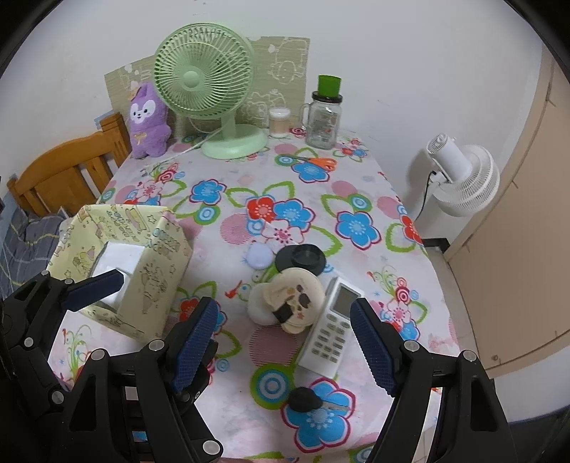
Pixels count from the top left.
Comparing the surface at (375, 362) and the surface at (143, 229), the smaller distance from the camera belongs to the surface at (375, 362).
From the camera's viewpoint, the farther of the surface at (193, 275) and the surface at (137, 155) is the surface at (137, 155).
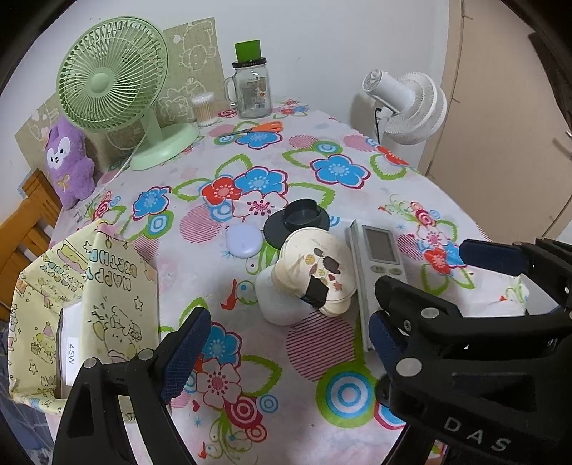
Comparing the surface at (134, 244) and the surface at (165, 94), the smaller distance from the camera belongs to the surface at (134, 244).
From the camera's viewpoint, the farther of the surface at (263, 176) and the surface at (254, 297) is the surface at (263, 176).
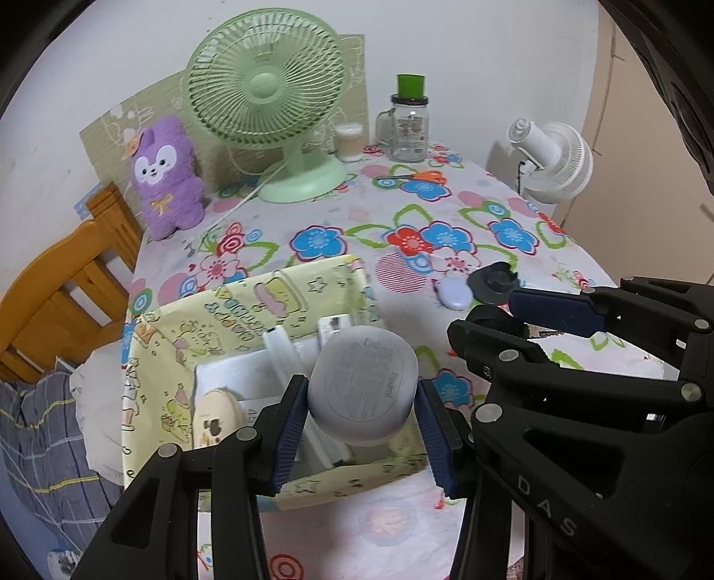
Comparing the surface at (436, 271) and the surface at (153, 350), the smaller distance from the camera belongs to the surface at (153, 350).
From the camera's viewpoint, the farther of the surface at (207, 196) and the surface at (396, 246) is the surface at (207, 196).
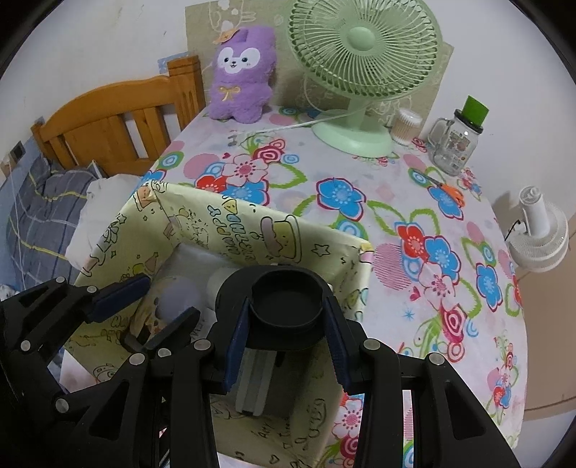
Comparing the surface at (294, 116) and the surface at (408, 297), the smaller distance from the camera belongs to the surface at (408, 297).
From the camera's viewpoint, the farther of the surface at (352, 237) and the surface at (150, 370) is the surface at (352, 237).
